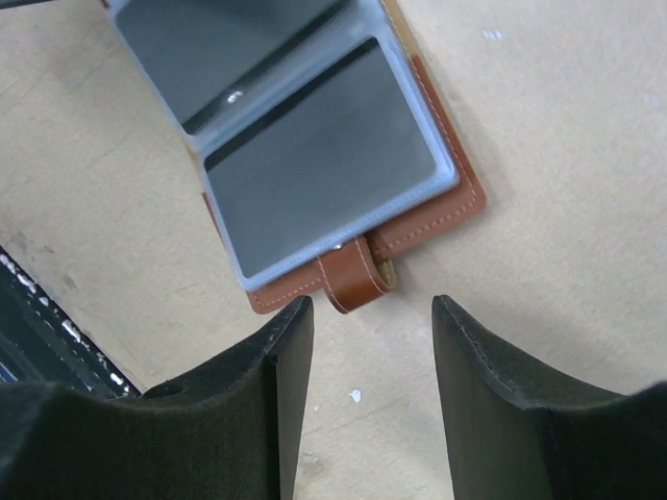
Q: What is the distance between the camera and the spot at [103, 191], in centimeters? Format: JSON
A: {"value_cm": 22.7}
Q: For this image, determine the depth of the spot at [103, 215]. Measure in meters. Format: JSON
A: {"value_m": 0.230}
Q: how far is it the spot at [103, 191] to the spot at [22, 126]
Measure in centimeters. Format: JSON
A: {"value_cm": 5.5}
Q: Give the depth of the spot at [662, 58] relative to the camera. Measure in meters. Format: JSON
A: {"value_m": 0.131}
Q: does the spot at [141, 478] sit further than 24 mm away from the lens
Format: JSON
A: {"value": true}
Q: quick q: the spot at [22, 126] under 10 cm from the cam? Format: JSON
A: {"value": false}
